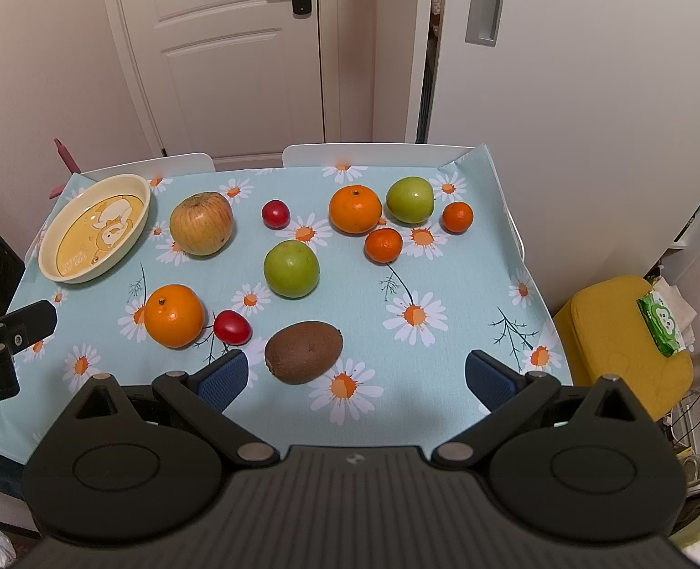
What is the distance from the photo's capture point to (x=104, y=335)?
0.310 meters

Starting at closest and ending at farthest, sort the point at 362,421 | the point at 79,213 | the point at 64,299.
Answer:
1. the point at 362,421
2. the point at 64,299
3. the point at 79,213

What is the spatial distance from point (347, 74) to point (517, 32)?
92.7cm

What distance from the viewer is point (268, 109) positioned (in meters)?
1.230

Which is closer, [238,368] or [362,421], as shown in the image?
[238,368]

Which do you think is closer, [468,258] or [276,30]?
[468,258]

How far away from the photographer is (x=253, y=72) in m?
1.087

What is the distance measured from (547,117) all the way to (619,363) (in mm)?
594

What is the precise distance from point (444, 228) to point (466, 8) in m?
0.309

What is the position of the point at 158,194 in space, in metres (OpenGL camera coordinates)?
(-0.289, 0.133, -0.441)

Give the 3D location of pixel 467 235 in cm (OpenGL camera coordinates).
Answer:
(14.1, 5.8, -38.8)

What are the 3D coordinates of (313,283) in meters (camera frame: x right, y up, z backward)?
(-0.034, 0.001, -0.326)

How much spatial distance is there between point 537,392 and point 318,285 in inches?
11.27

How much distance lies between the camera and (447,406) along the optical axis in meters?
0.274

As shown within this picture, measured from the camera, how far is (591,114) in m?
0.426

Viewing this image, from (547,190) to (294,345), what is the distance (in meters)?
0.586

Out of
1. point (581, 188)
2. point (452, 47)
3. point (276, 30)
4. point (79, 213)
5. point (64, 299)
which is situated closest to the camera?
point (64, 299)

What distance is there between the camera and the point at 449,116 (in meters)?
0.466

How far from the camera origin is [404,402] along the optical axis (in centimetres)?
27.8

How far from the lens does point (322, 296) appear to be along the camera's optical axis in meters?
0.341

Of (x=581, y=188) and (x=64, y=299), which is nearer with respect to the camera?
(x=64, y=299)

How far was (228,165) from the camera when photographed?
1461 millimetres

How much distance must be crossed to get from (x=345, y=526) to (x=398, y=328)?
0.928ft
